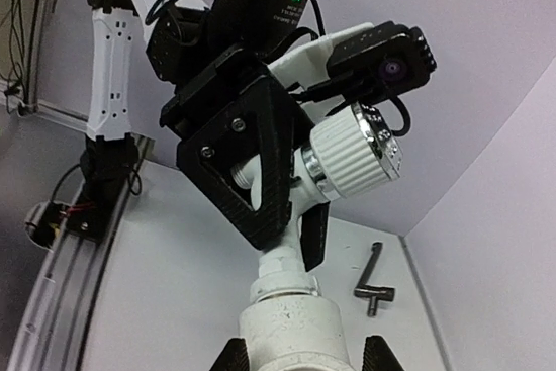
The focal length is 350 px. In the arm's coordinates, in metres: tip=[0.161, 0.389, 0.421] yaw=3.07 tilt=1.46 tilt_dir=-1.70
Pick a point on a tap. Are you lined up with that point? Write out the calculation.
Tap: pixel (350, 161)
Where the gripper would land if it went straight down: (314, 349)
Gap right in the picture ≈ 0.000 m
Gap up in the picture ≈ 0.065 m
Picture right, in the arm's axes = (cos(yaw), sin(yaw)) = (cos(3.07), sin(3.07)) = (-0.997, 0.072)
Picture up, in the arm's axes = (-sin(yaw), cos(yaw)) = (-0.072, -0.997)
Move = gap right × picture right + gap up × picture up = 0.000 × (-0.997, 0.072) + 0.065 × (-0.072, -0.997) = (-0.005, -0.065) m
Target = tip + move = (0.161, 0.389) + (-0.005, -0.065) = (0.156, 0.324) m
Length of the move = √((-0.005)² + (-0.065)²) = 0.065 m
Lined up (within 0.02 m)? 0.065 ≥ 0.02, so no
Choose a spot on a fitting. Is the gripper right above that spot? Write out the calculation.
Fitting: pixel (299, 347)
Where the gripper would land if it went straight down: (314, 349)
Gap right in the picture ≈ -0.007 m
Gap up in the picture ≈ -0.002 m
Picture right, in the arm's axes = (cos(yaw), sin(yaw)) = (cos(3.07), sin(3.07)) = (-0.997, 0.072)
Picture up, in the arm's axes = (-sin(yaw), cos(yaw)) = (-0.072, -0.997)
Move = gap right × picture right + gap up × picture up = -0.007 × (-0.997, 0.072) + (-0.002) × (-0.072, -0.997) = (0.007, 0.001) m
Target = tip + move = (0.161, 0.389) + (0.007, 0.001) = (0.168, 0.390) m
Length of the move = √(0.007² + 0.001²) = 0.007 m
Lined up (within 0.02 m)? 0.007 < 0.02, so yes
